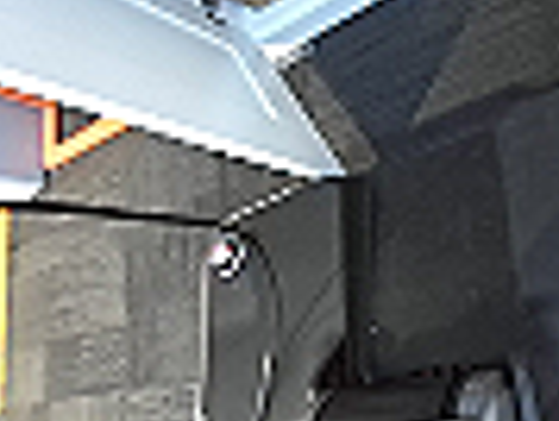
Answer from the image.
the spot at 411,109 depth (from camera) - 0.89 metres
depth of the spot at 555,348 - 0.42 metres
the spot at 21,3 depth estimate - 0.63 metres
the spot at 480,166 distance from viewpoint - 0.56 metres
camera depth of the spot at 122,323 - 1.25 metres
spatial distance the spot at 179,361 to the spot at 480,166 - 0.75 metres
distance from camera to the spot at 179,361 - 1.10 metres
